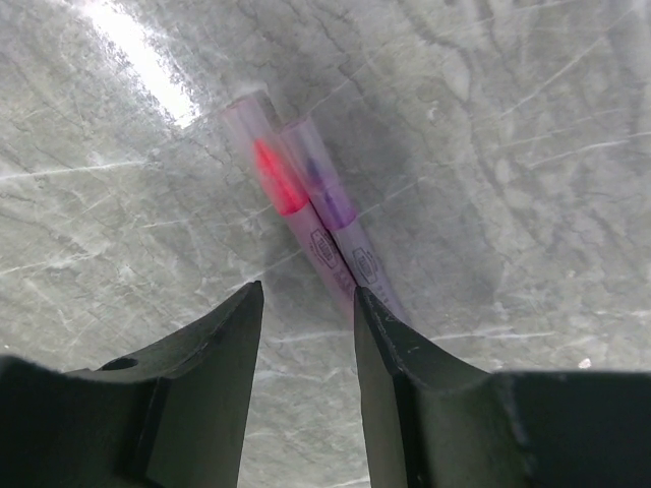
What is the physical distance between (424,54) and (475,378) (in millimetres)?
97

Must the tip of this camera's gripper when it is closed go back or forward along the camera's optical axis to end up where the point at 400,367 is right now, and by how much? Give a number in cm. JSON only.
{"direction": "back", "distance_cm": 7.3}

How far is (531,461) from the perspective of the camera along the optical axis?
0.030 meters

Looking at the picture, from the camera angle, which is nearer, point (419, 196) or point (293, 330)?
point (419, 196)

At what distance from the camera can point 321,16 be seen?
0.375 ft

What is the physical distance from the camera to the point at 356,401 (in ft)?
0.677

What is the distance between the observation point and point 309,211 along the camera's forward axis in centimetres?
14.1

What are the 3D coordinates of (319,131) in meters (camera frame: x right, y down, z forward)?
(-0.001, -0.038, 0.132)

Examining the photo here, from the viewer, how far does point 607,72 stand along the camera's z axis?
0.127 m

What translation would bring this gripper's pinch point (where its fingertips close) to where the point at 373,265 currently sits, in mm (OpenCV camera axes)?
(25, -10, 8)

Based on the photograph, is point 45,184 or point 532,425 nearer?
point 532,425

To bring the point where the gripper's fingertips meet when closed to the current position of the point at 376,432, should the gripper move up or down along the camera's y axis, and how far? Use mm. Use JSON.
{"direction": "down", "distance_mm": 23}

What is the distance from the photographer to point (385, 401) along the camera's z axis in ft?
0.247

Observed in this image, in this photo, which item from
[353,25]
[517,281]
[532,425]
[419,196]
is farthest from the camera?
[517,281]

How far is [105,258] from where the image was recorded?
15.3 cm

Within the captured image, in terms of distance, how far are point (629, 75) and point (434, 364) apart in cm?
12.1

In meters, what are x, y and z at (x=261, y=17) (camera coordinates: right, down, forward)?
(-0.018, -0.066, 0.114)

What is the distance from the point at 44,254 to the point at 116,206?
0.123ft

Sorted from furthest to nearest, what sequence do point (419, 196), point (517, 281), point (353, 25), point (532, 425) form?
point (517, 281) > point (419, 196) > point (353, 25) > point (532, 425)

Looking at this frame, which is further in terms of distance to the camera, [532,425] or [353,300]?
[353,300]

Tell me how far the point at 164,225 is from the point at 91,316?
58 millimetres

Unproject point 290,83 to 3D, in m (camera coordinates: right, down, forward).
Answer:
(-0.011, -0.051, 0.124)

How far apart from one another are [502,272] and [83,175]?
0.165 metres

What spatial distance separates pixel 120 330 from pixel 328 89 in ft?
0.437

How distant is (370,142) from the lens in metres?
0.135

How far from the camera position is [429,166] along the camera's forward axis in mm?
140

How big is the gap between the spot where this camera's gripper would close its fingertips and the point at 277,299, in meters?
0.024
